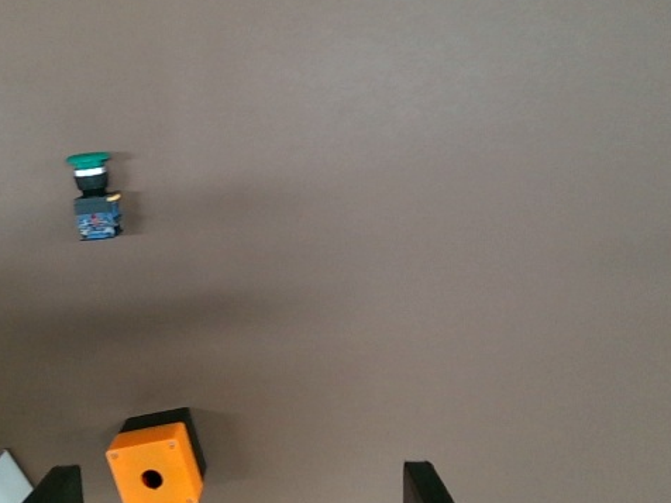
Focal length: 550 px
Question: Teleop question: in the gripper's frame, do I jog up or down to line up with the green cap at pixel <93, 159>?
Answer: It's up in the gripper's frame.

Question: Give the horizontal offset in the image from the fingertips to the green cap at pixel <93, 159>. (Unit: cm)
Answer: From here, 15.4 cm left.

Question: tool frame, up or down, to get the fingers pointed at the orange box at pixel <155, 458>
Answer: Shift down.

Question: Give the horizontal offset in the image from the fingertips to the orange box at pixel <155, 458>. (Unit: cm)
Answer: From here, 10.5 cm left.

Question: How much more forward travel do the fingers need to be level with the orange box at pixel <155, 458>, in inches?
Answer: Around 13.6 in forward.

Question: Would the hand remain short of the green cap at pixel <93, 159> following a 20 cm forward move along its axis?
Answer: Yes.

